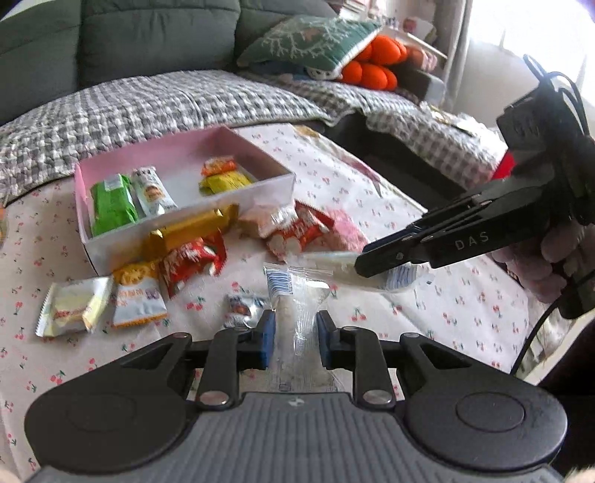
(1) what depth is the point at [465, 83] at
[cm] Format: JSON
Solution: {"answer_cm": 164.4}
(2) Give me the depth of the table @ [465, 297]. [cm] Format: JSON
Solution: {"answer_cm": 28.4}
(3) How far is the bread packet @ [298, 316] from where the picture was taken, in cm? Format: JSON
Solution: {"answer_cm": 14.2}
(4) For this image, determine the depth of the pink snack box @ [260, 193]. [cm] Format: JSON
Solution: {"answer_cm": 30.9}
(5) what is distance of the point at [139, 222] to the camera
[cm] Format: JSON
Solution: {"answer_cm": 22.5}
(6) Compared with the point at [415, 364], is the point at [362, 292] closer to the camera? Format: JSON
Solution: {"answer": false}
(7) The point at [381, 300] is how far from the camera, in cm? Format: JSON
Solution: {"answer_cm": 26.5}
